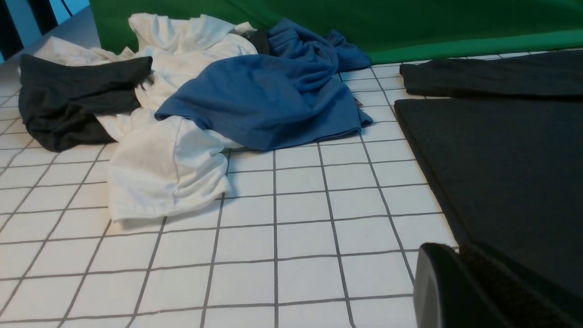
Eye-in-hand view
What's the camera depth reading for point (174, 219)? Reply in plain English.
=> I'd estimate 35.7 centimetres.
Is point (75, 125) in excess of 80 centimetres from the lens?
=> No
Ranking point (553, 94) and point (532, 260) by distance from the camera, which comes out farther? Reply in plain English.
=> Point (553, 94) is the farther one.
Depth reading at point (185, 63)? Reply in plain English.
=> Approximately 51.4 centimetres.
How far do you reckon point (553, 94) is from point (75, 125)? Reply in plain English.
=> They're about 55.4 centimetres apart.
